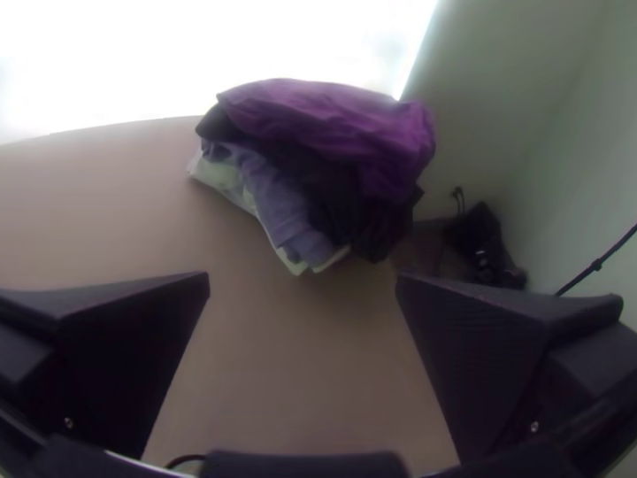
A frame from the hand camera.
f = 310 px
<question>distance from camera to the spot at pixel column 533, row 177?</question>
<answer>About 126.2 cm.</answer>
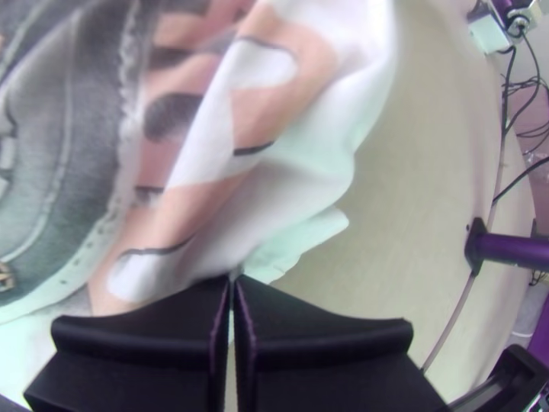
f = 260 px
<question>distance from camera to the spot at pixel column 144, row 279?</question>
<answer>About 8.3 cm.</answer>
